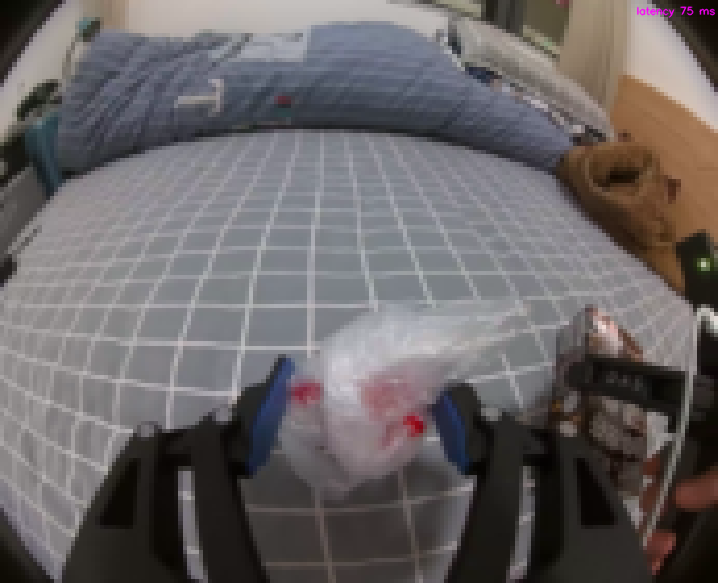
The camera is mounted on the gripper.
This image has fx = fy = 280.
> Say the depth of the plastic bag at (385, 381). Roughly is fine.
About 3 inches.
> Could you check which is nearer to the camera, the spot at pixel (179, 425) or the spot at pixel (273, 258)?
The spot at pixel (179, 425) is nearer.
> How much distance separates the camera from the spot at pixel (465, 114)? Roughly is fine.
About 20 inches from the camera.
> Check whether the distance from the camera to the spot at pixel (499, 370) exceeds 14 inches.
no
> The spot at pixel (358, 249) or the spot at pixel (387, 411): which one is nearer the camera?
The spot at pixel (387, 411), it seems.
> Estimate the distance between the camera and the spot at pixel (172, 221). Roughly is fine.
Its depth is about 11 inches.
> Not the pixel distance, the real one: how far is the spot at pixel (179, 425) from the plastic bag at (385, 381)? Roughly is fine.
Around 6 inches.
